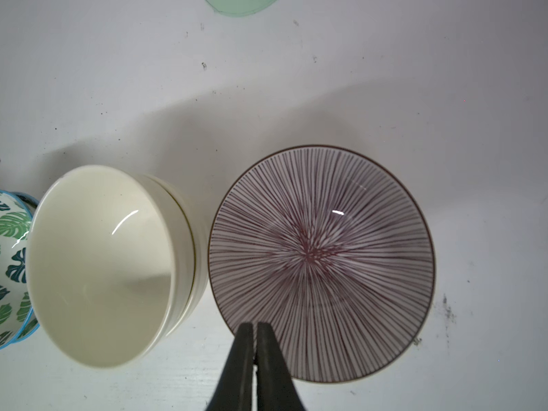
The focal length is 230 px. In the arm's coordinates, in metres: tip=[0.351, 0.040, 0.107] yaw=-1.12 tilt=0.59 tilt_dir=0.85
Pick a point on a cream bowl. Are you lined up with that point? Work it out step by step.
Cream bowl: pixel (114, 278)
Going straight down, the gripper lands at: (274, 291)
Gap right in the picture ≈ -0.128 m
Gap up in the picture ≈ 0.001 m
Picture right, in the arm's axes = (cos(yaw), sin(yaw)) = (cos(-1.12), sin(-1.12)) = (0.436, -0.900)
Picture up, in the arm's axes = (-sin(yaw), cos(yaw)) = (0.900, 0.436)
Move = gap right * picture right + gap up * picture up = -0.128 * (0.436, -0.900) + 0.001 * (0.900, 0.436) = (-0.055, 0.116) m
Goal = tip + move = (0.351, 0.040) + (-0.055, 0.116) = (0.296, 0.156) m
Distance to move = sqrt((-0.055)^2 + 0.116^2) = 0.128 m
Lined up (within 0.02 m)? 0.128 >= 0.02, so no
